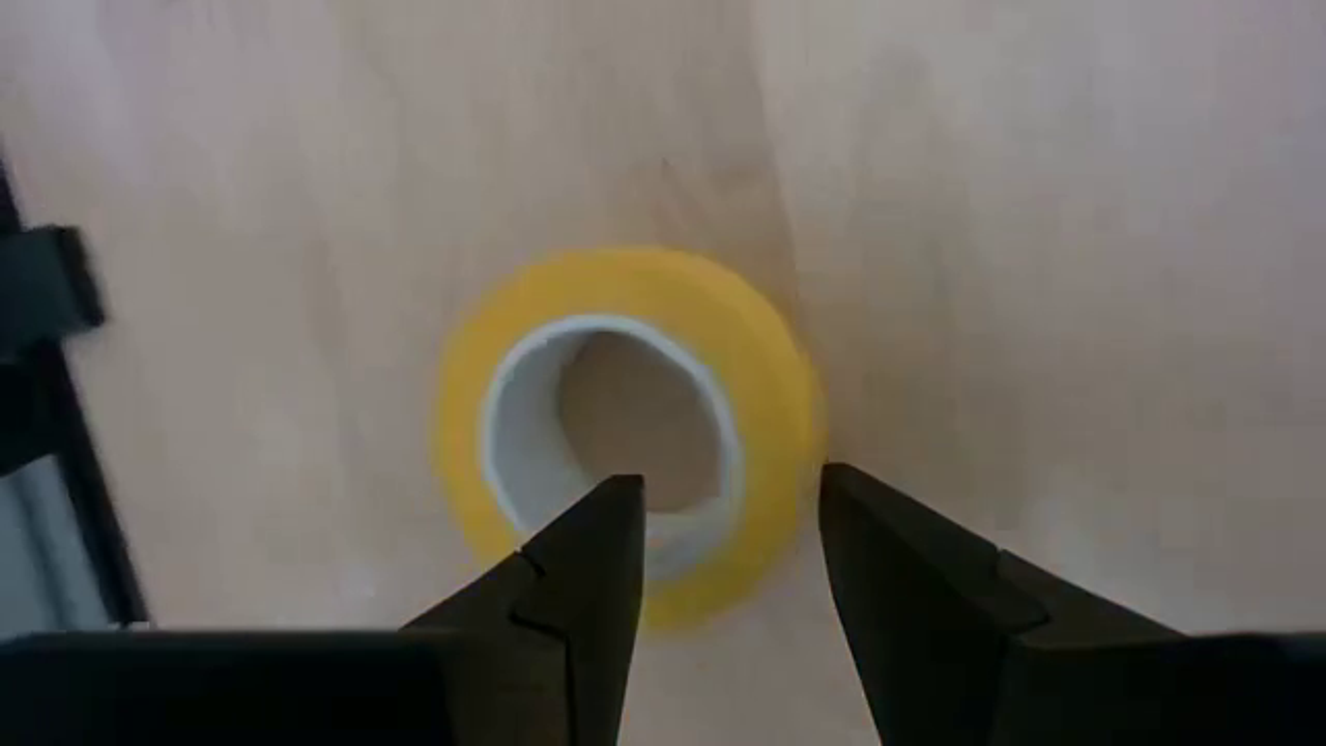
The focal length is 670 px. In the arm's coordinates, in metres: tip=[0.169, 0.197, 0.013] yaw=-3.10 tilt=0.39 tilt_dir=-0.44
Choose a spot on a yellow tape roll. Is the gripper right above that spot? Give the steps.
Yellow tape roll: at (659, 297)
Where the gripper would land: (729, 489)
Error right in the image ≈ -0.011 m
Error up in the image ≈ 0.031 m
Image right, in the arm's axes = (cos(yaw), sin(yaw)) = (cos(-3.10), sin(-3.10)) = (-0.999, -0.042)
Image up, in the arm's axes = (-sin(yaw), cos(yaw)) = (0.042, -0.999)
Move = error right · image right + error up · image up = -0.011 · (-0.999, -0.042) + 0.031 · (0.042, -0.999) = (0.012, -0.031) m
Goal = tip + move = (0.169, 0.197) + (0.012, -0.031) = (0.181, 0.166) m
Distance to move = √(0.012² + (-0.031)²) = 0.033 m
Lined up (within 0.02 m)? 0.033 ≥ 0.02, so no
